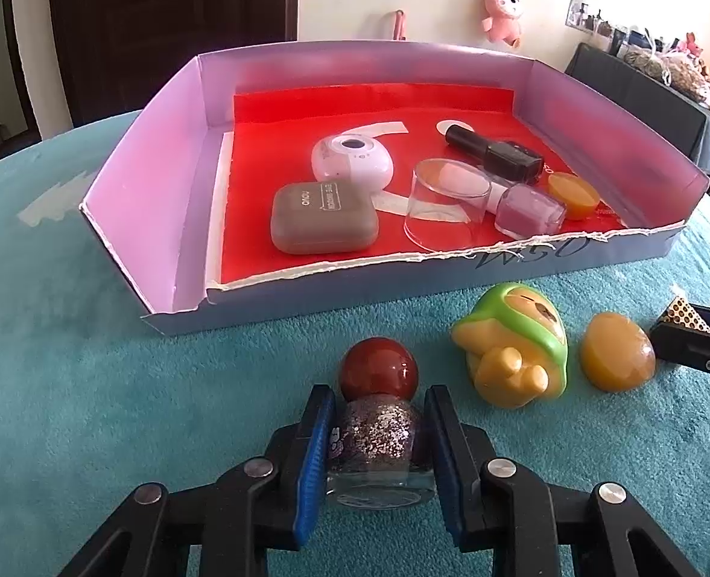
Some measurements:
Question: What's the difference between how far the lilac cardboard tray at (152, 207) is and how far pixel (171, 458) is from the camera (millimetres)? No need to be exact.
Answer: Around 37 mm

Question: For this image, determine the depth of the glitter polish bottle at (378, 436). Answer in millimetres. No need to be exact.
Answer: Around 91 mm

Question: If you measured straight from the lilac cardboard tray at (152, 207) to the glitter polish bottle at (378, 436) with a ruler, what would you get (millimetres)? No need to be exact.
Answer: Around 132 mm

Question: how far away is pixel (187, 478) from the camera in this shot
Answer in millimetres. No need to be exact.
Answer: Around 102 mm

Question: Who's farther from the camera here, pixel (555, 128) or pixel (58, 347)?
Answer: Pixel (555, 128)

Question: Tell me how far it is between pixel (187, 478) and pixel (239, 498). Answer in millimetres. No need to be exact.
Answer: Around 54 mm

